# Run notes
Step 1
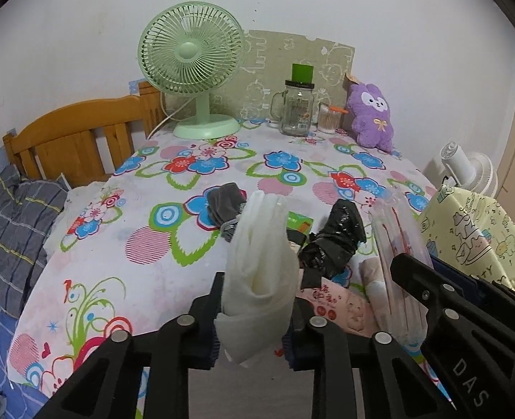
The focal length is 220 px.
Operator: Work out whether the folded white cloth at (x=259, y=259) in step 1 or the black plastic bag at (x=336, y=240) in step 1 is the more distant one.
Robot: The black plastic bag
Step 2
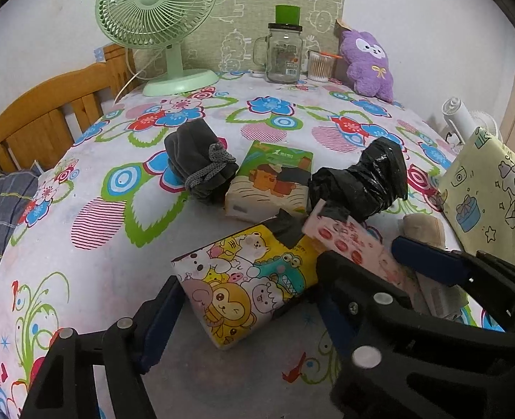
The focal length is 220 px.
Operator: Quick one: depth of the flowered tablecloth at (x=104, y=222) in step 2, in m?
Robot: About 0.149 meters
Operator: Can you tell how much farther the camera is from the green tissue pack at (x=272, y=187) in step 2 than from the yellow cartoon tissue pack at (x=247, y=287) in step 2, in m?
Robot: About 0.046 meters
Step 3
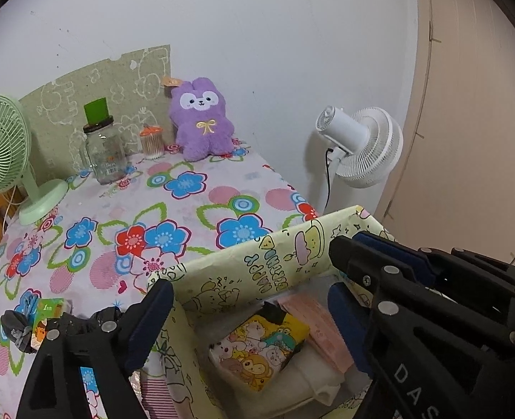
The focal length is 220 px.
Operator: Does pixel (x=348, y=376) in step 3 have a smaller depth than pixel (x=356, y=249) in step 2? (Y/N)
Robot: N
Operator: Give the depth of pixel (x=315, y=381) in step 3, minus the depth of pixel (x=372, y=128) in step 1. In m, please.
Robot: -0.377 meters
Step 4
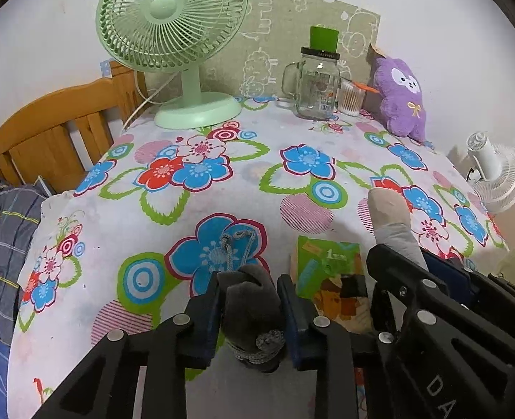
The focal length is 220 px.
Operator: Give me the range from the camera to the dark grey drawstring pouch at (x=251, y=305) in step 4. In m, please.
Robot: About 0.091 meters
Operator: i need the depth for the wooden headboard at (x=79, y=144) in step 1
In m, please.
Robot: About 0.592 meters
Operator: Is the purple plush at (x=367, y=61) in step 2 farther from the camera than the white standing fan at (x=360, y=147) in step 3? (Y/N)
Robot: N
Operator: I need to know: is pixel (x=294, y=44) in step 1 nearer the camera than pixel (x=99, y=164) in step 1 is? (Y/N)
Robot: Y
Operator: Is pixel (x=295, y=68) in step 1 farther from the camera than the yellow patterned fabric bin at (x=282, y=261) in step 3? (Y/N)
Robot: Y
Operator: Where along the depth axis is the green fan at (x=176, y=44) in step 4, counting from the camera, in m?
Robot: About 0.221 meters
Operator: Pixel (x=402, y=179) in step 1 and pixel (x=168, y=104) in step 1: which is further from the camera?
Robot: Pixel (x=168, y=104) in step 1
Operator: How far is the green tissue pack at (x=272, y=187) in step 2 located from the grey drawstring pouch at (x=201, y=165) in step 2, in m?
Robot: About 0.049 meters
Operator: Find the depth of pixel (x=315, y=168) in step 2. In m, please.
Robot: About 0.204 meters
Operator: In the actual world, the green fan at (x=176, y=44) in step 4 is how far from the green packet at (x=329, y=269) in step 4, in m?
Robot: About 0.319 meters
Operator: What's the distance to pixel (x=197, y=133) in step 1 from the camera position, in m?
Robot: About 0.482 meters
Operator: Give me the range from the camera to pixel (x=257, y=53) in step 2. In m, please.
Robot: About 0.476 meters
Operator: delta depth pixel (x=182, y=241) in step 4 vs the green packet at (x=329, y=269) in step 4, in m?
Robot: About 0.042 meters
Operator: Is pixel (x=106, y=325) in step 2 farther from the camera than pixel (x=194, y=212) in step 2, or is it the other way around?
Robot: Pixel (x=194, y=212) in step 2
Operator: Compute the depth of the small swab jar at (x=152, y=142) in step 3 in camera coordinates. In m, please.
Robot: About 0.464 meters
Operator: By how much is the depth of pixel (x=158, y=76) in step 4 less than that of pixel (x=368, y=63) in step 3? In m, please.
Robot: 0.231 meters
